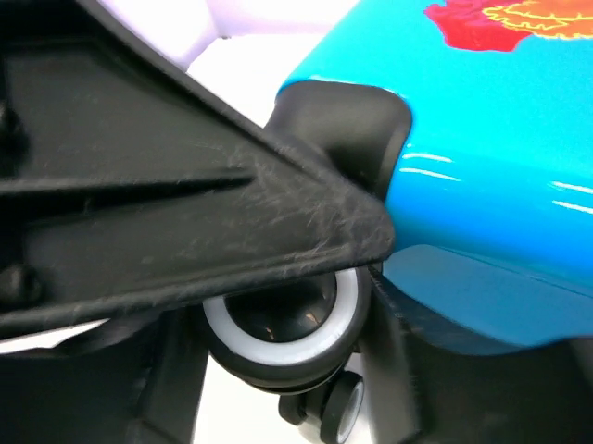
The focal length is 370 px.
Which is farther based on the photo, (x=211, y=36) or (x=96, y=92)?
(x=211, y=36)

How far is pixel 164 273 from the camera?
64 mm

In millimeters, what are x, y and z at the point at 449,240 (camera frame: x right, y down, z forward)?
(50, 5, 119)

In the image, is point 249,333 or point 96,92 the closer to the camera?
point 96,92

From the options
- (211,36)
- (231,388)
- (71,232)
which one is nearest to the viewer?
(71,232)

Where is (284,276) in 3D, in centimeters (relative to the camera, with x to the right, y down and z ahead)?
(-0.2, 1.0, 6.9)

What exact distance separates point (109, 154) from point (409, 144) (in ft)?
0.288

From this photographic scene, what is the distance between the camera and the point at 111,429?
6.5 cm

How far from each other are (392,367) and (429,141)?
7.0 centimetres

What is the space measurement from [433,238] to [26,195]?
4.33 inches

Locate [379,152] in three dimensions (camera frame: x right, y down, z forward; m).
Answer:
(0.027, -0.024, 0.121)

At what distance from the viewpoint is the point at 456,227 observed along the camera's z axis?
0.379ft

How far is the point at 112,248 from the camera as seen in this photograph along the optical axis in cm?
6.3

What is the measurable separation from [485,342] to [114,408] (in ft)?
0.227

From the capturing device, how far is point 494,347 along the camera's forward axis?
0.065 meters

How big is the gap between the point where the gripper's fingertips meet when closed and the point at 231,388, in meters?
0.219

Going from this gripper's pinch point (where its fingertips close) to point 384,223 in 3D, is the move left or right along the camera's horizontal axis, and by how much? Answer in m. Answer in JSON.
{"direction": "right", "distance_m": 0.023}

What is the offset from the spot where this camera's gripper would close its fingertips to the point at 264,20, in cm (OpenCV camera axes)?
(-5.7, -40.2, 53.2)

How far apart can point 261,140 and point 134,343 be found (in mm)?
48

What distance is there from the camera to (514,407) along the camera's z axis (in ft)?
0.139

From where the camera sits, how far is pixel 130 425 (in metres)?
0.069

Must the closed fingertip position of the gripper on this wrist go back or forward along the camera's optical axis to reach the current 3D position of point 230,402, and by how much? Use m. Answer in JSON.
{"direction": "forward", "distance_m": 0.163}

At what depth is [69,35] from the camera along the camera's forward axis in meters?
0.071

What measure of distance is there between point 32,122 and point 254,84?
0.587 m

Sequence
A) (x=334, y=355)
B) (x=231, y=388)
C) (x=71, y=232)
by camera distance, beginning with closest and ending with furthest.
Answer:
(x=71, y=232) → (x=334, y=355) → (x=231, y=388)

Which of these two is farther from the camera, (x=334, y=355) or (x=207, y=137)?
(x=334, y=355)

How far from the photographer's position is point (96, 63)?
0.071 meters
